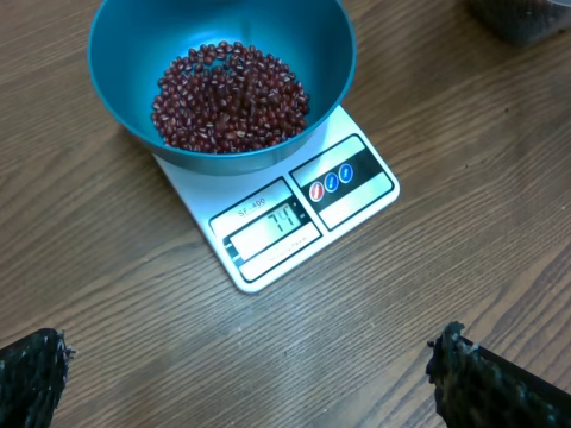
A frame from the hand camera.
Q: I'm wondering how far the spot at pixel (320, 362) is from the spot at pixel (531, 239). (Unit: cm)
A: 20.1 cm
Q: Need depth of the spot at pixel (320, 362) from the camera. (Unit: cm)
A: 27.9 cm
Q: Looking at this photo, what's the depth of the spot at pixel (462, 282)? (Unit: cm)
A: 31.0 cm
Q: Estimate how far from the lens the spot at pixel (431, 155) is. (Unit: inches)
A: 13.7 in
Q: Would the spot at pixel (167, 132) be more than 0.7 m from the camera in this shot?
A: no
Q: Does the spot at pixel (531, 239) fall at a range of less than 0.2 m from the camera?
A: no
